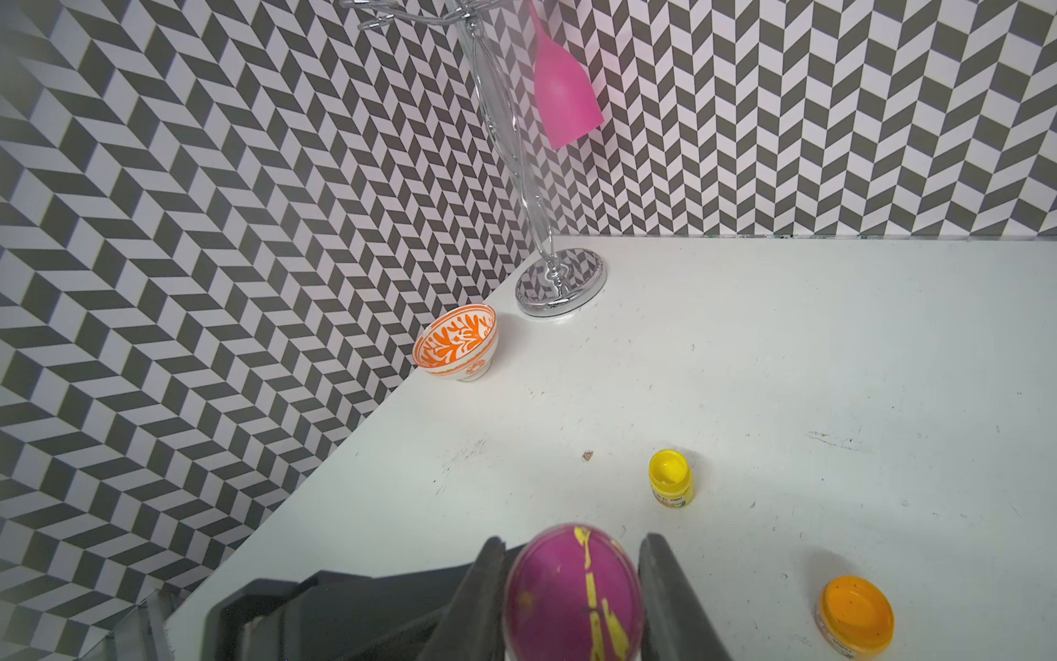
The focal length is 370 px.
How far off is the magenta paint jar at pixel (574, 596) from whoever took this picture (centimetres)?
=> 7.5 centimetres
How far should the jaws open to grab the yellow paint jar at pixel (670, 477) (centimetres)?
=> 3.1 centimetres
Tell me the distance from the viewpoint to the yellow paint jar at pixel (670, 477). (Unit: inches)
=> 11.3 inches
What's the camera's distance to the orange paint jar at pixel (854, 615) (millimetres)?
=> 201 millimetres
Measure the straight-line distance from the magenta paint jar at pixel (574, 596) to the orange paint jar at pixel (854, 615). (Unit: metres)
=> 0.223 metres
